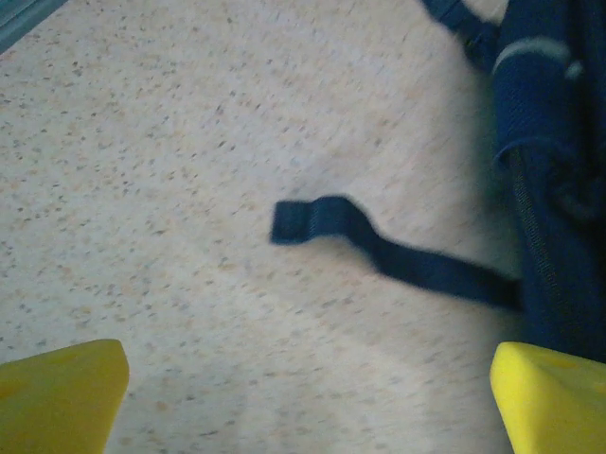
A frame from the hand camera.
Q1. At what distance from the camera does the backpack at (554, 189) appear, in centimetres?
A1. approximately 19.0 centimetres

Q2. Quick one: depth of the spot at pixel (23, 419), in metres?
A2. approximately 0.062 metres

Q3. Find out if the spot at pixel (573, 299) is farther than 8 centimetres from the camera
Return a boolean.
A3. true

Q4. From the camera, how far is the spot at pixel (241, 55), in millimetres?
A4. approximately 248 millimetres

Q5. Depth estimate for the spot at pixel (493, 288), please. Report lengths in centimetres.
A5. approximately 20.7 centimetres

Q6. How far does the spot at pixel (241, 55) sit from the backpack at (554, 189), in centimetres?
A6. approximately 20.6 centimetres

